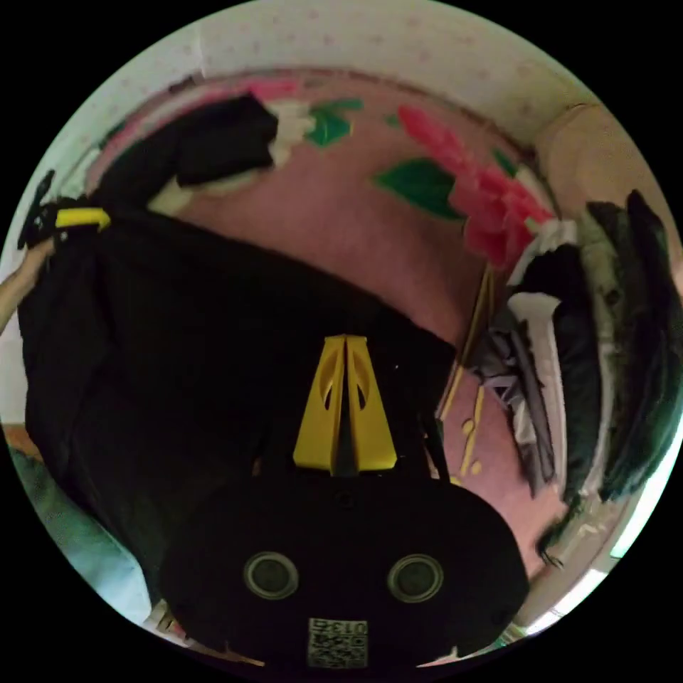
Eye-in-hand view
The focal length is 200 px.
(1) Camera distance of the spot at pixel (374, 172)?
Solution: Somewhere near 21.1 centimeters.
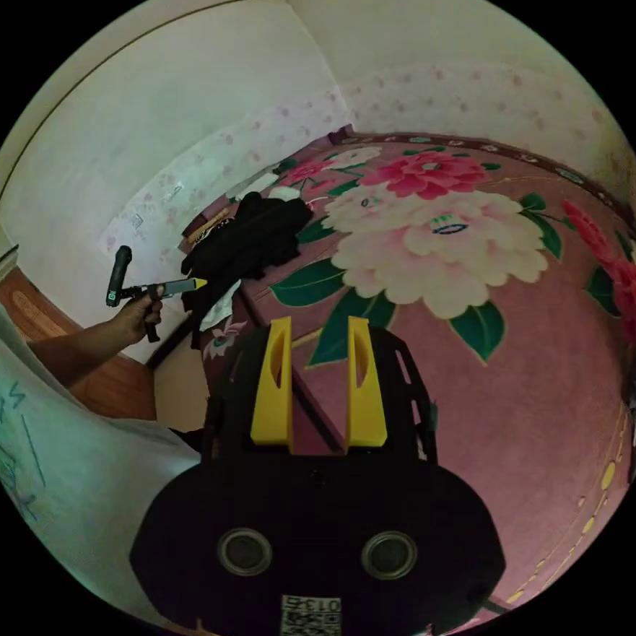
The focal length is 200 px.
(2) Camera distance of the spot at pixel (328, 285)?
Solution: Somewhere near 48.2 centimeters.
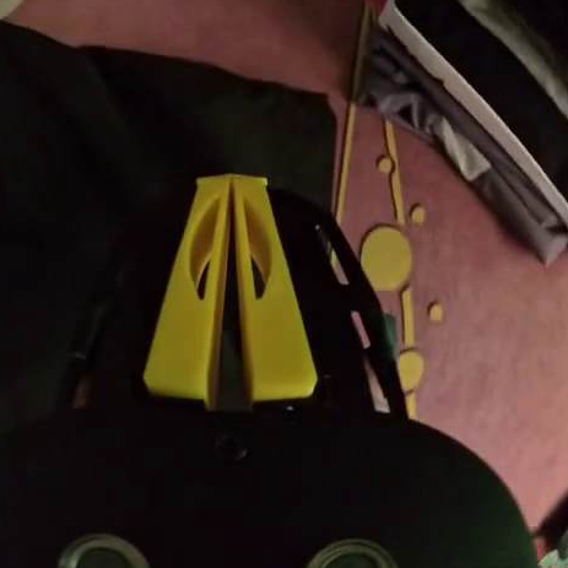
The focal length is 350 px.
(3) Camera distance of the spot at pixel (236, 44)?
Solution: Somewhere near 26.7 centimeters.
